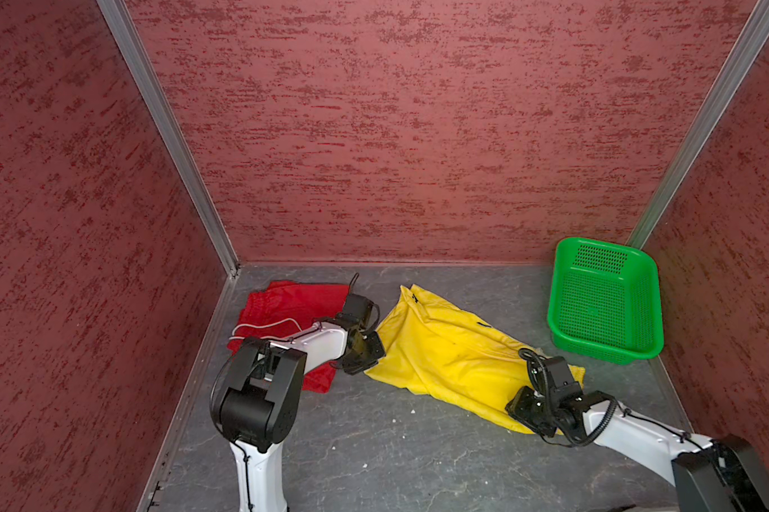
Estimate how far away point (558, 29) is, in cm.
78.3
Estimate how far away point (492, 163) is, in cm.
100.9
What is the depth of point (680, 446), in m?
0.49
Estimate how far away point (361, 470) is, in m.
0.85
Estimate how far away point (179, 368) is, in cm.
100.6
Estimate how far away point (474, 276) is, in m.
1.22
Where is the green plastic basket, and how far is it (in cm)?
(605, 304), 113.7 cm
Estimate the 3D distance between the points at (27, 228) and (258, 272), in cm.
62.8
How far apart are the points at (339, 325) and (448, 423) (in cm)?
36.1
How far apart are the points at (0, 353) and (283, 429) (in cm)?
40.3
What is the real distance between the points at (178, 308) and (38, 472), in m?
0.45
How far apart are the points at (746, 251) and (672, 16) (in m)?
0.48
